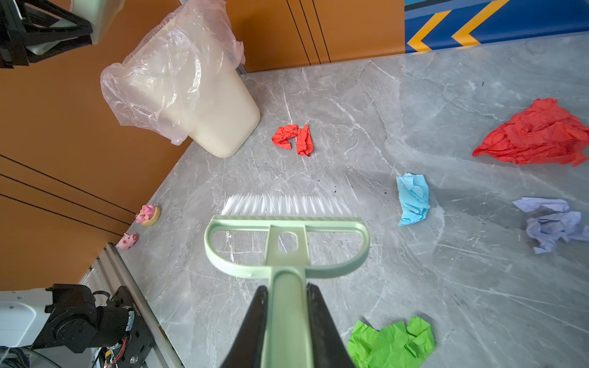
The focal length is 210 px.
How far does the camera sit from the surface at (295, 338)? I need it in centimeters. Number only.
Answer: 6.5
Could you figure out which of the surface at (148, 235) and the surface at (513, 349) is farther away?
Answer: surface at (148, 235)
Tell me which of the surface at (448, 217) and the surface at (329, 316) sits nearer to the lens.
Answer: surface at (329, 316)
